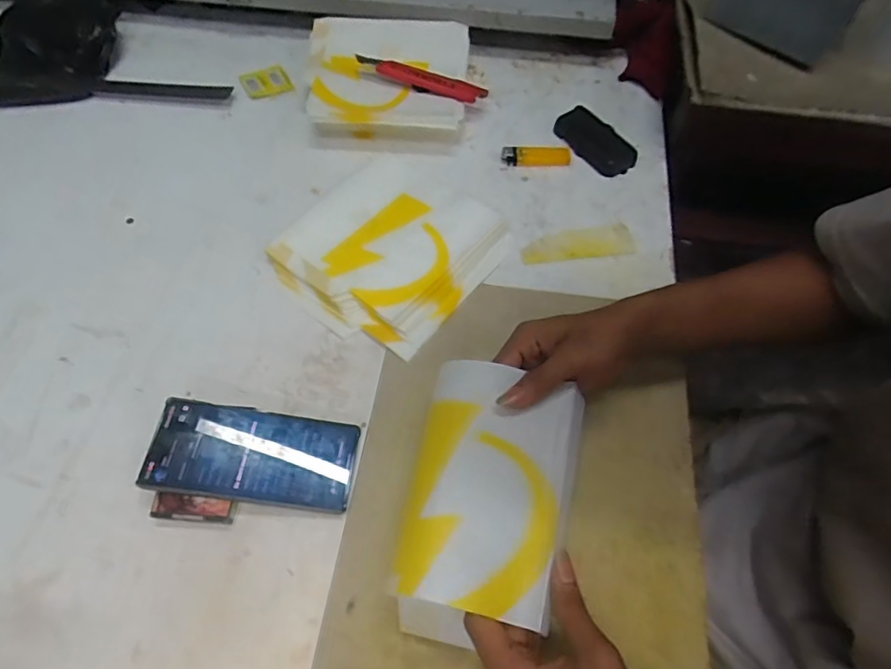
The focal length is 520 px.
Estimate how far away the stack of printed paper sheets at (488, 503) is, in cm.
36.8
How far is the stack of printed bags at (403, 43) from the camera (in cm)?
66.1
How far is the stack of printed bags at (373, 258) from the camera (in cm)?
55.6
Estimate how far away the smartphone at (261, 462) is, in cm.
43.4
